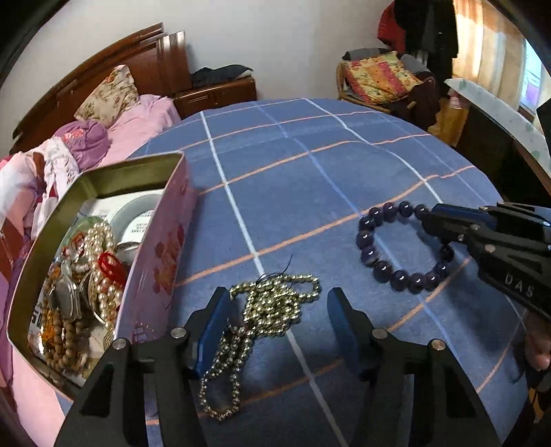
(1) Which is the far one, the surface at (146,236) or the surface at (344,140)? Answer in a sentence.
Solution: The surface at (344,140) is further.
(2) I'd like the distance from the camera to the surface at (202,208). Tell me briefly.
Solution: 18.2 cm.
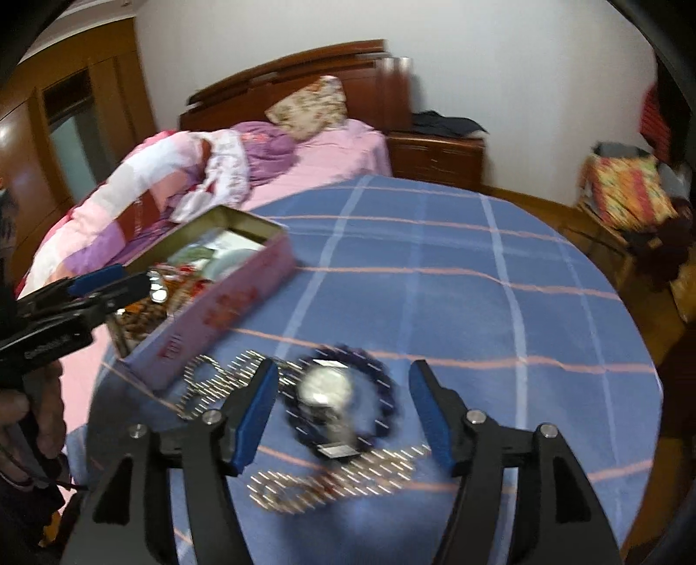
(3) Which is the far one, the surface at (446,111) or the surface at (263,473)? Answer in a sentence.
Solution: The surface at (446,111) is further.
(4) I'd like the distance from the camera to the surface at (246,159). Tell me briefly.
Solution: 85.6 cm.
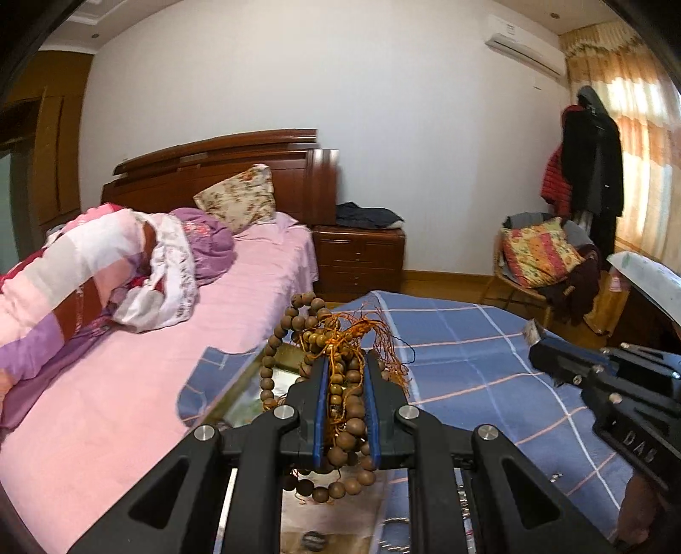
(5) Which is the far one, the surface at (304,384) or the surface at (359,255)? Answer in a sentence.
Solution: The surface at (359,255) is further.
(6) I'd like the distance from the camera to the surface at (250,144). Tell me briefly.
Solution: 140.5 cm.
